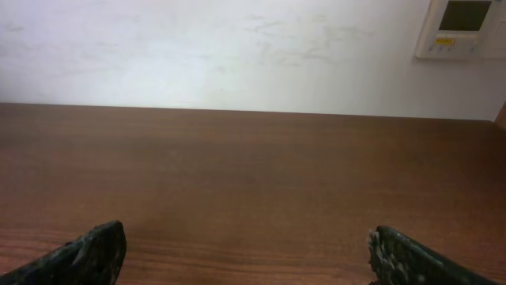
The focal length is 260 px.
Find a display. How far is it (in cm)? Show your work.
Position in the image: (462, 28)
Endpoints: (443, 15), (485, 15)
Size in the image = 485 - 443 = 42 px
Physical size ≈ 8.1 cm
Depth = focal length × physical size / size in the image = 260 × 8.1 / 42 = 50.1 cm
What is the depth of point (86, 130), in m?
0.523
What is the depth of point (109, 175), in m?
0.394
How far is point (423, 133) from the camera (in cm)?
55.6
